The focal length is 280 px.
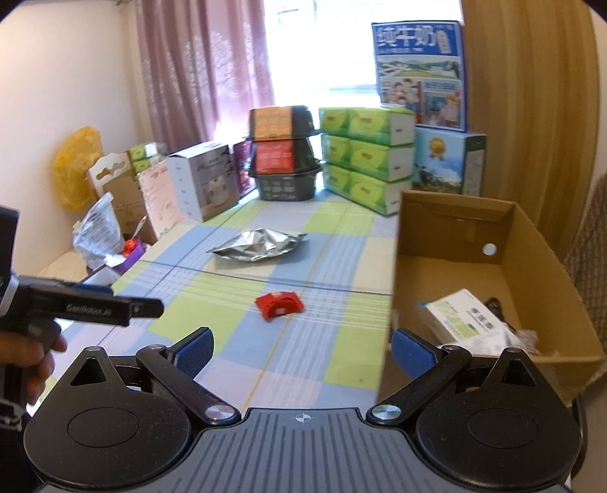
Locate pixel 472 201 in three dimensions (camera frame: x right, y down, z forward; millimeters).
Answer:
(280, -100, 402)

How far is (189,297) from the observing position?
0.469 meters

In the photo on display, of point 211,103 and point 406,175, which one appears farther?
point 211,103

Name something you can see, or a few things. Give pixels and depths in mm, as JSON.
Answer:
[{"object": "white-and-green packet", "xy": [470, 319], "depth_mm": 286}, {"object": "open cardboard box", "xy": [531, 243], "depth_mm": 312}]

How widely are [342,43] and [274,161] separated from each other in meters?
1.289

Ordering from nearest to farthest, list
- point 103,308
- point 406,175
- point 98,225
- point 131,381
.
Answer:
point 131,381
point 103,308
point 406,175
point 98,225

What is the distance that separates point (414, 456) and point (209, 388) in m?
0.325

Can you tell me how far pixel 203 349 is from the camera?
0.359 feet

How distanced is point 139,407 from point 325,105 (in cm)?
76.7

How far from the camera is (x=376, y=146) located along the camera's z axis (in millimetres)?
573

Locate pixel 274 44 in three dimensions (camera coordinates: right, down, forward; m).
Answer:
(-0.157, -1.241, 1.259)

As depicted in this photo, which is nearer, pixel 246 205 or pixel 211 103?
pixel 246 205

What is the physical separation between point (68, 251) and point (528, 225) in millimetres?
2053

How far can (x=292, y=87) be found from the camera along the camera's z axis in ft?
4.861

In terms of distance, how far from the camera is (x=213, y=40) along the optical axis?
1257 millimetres

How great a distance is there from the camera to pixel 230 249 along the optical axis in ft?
1.710

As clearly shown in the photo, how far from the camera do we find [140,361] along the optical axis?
7.3 centimetres

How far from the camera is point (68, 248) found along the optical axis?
4.350ft
